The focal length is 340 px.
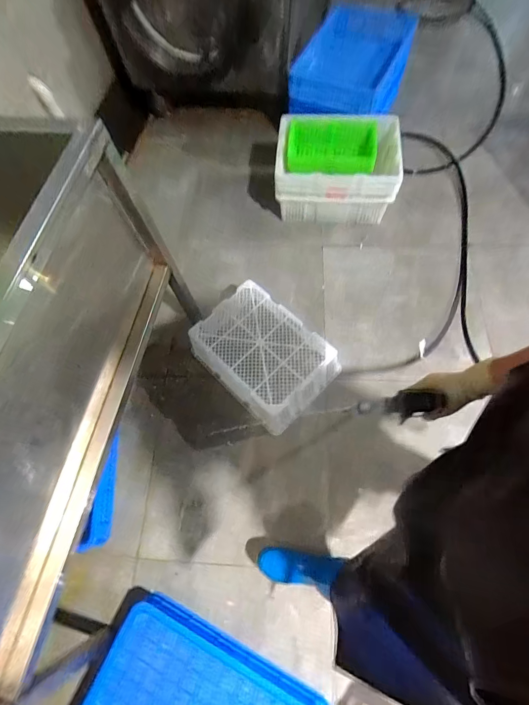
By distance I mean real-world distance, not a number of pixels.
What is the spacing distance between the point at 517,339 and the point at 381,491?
0.819 m

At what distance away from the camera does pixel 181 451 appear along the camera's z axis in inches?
47.17

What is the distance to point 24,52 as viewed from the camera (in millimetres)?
1325

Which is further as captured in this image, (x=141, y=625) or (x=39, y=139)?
(x=141, y=625)

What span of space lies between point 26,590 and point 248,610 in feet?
1.910

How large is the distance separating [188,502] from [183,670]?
1.333 ft

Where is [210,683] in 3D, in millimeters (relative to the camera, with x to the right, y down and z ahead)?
(-133, 819, 847)

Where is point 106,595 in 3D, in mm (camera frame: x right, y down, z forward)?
(-469, 721, 1013)

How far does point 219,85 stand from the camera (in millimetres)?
1909

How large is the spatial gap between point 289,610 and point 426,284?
1220 millimetres

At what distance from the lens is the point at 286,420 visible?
1.163 metres

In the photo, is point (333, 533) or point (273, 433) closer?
point (333, 533)

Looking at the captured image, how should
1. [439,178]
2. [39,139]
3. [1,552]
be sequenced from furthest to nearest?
[439,178]
[39,139]
[1,552]

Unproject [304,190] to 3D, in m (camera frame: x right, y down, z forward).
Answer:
(0.157, -0.639, 1.348)

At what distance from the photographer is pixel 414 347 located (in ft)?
4.361

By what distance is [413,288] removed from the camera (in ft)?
4.378

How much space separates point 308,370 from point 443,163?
1321mm

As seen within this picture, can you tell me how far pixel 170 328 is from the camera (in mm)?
1435

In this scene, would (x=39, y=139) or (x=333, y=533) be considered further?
(x=333, y=533)

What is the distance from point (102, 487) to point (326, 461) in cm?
73.4

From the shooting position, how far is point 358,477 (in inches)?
43.30

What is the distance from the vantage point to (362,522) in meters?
1.039

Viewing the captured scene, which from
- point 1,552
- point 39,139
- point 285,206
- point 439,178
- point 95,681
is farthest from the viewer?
point 439,178
